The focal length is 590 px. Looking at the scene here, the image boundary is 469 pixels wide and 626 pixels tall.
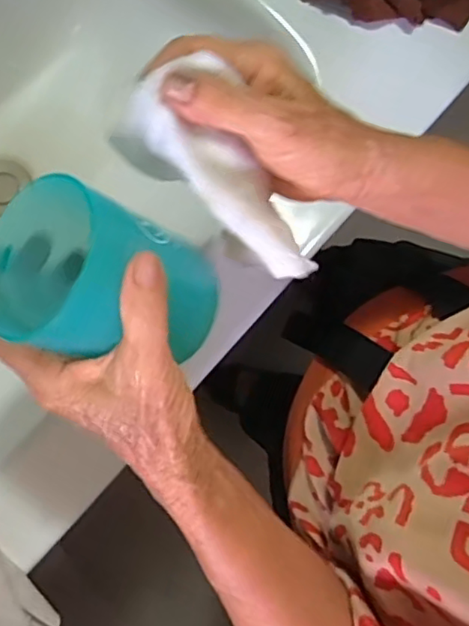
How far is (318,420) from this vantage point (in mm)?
445

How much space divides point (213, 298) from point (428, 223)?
0.440ft

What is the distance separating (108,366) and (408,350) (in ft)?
0.628

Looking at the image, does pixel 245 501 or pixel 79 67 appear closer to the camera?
pixel 245 501

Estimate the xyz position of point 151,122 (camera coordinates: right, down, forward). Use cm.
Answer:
(-3.9, -8.9, 26.2)

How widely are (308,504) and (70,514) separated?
6.57 inches

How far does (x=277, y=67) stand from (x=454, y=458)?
21.2 cm

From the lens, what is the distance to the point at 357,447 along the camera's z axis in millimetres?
404

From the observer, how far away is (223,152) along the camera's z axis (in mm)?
280

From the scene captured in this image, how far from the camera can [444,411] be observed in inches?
13.91

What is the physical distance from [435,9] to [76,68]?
12.16 inches

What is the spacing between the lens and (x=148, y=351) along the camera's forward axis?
0.863 ft

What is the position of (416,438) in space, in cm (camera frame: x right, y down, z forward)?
(10.0, 6.7, 37.1)

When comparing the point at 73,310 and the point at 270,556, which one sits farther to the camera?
the point at 270,556

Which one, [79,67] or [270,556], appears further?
[79,67]

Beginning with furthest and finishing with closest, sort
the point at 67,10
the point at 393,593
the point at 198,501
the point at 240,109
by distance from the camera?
the point at 67,10 > the point at 393,593 > the point at 198,501 > the point at 240,109

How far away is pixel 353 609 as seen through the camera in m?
0.346

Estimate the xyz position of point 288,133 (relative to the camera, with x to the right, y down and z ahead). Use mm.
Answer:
(24, -85, 271)

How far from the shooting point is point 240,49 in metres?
0.275

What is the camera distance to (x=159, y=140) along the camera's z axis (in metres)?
0.265

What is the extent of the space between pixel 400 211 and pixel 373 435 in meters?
0.142

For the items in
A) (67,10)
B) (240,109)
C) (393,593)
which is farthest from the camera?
(67,10)

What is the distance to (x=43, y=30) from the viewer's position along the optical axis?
1.559 feet
